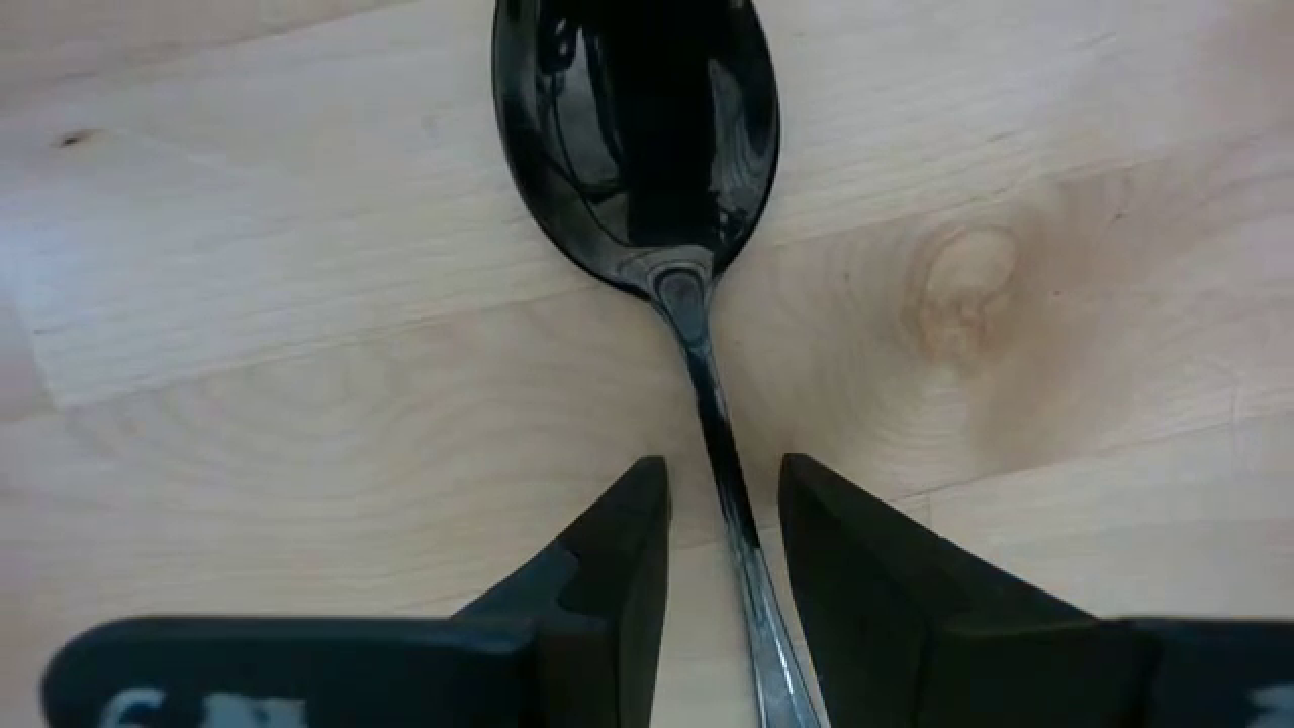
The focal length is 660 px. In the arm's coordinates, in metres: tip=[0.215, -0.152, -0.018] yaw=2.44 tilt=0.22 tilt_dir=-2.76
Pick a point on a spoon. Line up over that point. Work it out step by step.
Spoon: at (635, 87)
Going straight down, the gripper lands at: (710, 480)
Gap right in the image ≈ -0.013 m
Gap up in the image ≈ 0.062 m
Image right, in the arm's axes = (cos(yaw), sin(yaw)) = (cos(2.44), sin(2.44)) = (-0.764, 0.645)
Image up, in the arm's axes = (-sin(yaw), cos(yaw)) = (-0.645, -0.764)
Move = gap right × image right + gap up × image up = -0.013 × (-0.764, 0.645) + 0.062 × (-0.645, -0.764) = (-0.030, -0.056) m
Goal = tip + move = (0.215, -0.152) + (-0.030, -0.056) = (0.185, -0.208) m
Distance to move = √((-0.030)² + (-0.056)²) = 0.064 m
Lined up before the move (within 0.02 m)? 0.064 ≥ 0.02, so no
